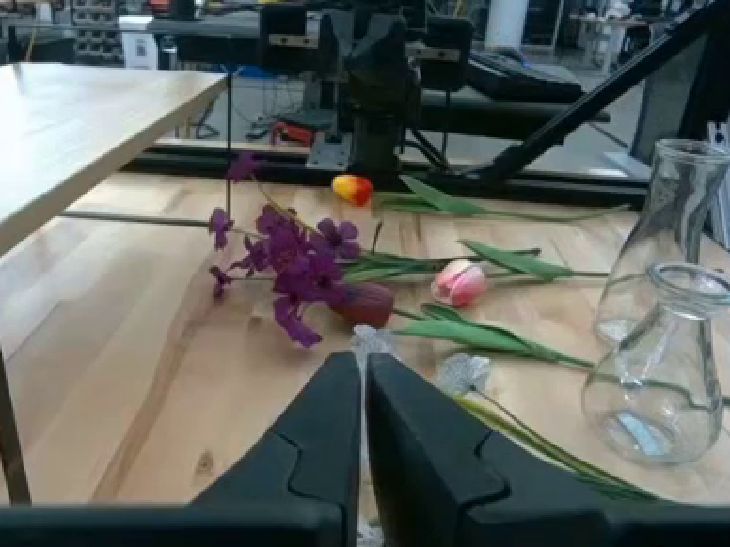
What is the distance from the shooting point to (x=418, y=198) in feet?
2.335

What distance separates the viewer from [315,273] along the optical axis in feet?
1.381

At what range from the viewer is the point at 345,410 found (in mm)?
80

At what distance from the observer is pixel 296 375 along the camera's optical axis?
15.37 inches

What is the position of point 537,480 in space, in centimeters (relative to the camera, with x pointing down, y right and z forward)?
(2.1, 1.7, 6.4)

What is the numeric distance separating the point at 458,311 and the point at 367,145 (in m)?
0.292

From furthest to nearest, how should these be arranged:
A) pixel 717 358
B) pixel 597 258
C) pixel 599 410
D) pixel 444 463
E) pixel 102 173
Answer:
pixel 597 258 → pixel 717 358 → pixel 599 410 → pixel 102 173 → pixel 444 463

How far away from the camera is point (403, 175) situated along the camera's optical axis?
72.1cm

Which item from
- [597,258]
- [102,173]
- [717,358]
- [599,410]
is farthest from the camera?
[597,258]

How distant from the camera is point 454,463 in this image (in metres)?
0.067

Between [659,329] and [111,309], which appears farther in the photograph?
[111,309]

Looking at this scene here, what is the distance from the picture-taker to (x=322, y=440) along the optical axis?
71mm

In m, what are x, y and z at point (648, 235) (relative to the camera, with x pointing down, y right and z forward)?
(-0.026, 0.192, 0.433)

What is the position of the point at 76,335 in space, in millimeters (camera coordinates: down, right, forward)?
(43, -200, 405)

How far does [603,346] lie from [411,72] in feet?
0.921

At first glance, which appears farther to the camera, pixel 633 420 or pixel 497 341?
pixel 497 341

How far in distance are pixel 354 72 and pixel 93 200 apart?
0.329m

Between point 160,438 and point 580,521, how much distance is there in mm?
320

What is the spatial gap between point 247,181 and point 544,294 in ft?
1.228

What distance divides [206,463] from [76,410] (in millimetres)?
89

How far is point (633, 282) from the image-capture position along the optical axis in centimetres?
44.9

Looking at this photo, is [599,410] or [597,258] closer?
[599,410]

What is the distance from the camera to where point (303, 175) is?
0.727 meters
